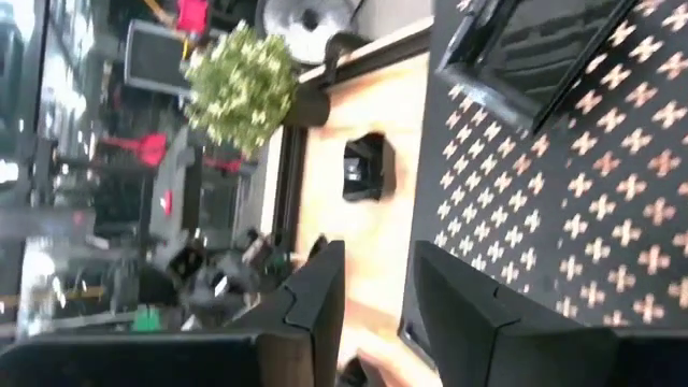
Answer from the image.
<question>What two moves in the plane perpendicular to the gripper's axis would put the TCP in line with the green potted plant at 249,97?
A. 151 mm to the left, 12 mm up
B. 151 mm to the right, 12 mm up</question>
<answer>A.</answer>
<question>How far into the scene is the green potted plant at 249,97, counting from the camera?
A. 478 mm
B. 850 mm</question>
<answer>A.</answer>
